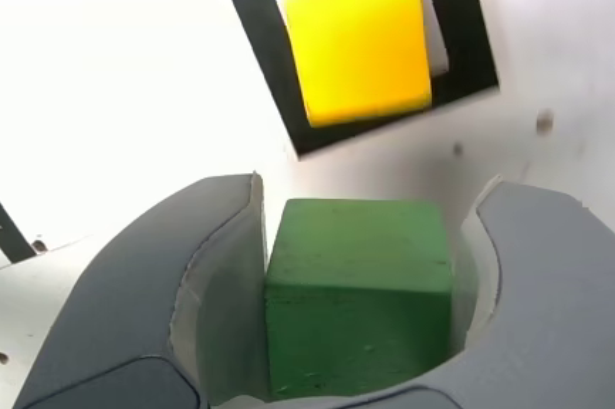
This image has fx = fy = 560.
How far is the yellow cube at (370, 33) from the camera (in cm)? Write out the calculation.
True size ~ 4.0 cm
Edges: (291, 50), (423, 23)
Apparent size = sqrt((423 - 291)**2 + (50 - 23)**2) = 135 px
Depth = focal length * true size / apparent size = 560 * 4.0 / 135 = 16.6 cm
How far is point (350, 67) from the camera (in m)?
0.174
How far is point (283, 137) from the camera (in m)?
0.273
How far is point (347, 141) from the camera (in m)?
0.269
